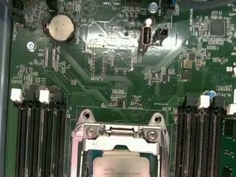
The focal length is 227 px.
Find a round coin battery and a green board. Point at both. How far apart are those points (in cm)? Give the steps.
Round coin battery: pixel (60, 28), depth: about 17.2 cm
Green board: pixel (113, 62), depth: about 17.8 cm
Difference in the image plane: about 4.8 cm
Depth difference = 17.8 - 17.2 = 0.6 cm
Total distance = sqrt(difference in the image plane^2 + depth difference^2) = sqrt(4.8^2 + 0.6^2) = 4.8 cm
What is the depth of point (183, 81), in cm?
17.8
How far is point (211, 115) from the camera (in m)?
0.17
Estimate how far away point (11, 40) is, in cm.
17.8
